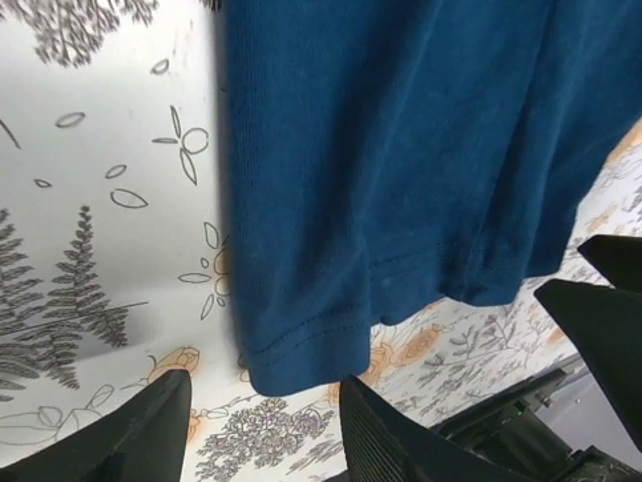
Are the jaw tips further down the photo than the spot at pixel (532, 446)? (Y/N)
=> N
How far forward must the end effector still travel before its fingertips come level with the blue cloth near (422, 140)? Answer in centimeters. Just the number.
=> 5.9
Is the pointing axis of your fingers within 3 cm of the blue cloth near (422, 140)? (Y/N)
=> N
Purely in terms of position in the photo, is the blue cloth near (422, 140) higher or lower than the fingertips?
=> higher
